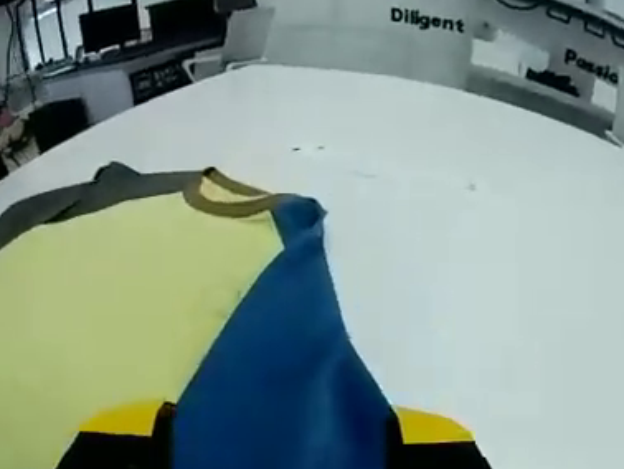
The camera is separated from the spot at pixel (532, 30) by 68 in.
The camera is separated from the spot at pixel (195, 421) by 6 in.
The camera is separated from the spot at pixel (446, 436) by 3 in.
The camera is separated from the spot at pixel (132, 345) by 8 in.
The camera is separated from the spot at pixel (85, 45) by 78 in.
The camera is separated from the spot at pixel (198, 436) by 6 in.
